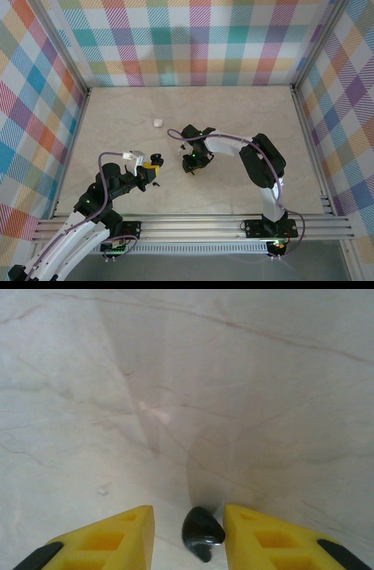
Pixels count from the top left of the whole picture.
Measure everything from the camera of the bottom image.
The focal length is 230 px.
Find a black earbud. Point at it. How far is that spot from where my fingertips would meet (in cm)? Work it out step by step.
Where the fingertips would meet: at (188, 516), depth: about 9.3 cm
Black earbud: at (201, 530), depth: about 8.6 cm
Ahead = object depth - fingertip depth = 8.6 - 9.3 = -0.7 cm
Right of the fingertips: about 0.5 cm
Down from the fingertips: about 0.2 cm
Distance = sqrt(ahead^2 + right^2 + down^2) = sqrt((-0.7)^2 + 0.5^2 + 0.2^2) = 0.9 cm
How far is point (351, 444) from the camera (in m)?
0.068
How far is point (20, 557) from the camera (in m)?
0.175
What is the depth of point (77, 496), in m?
0.122
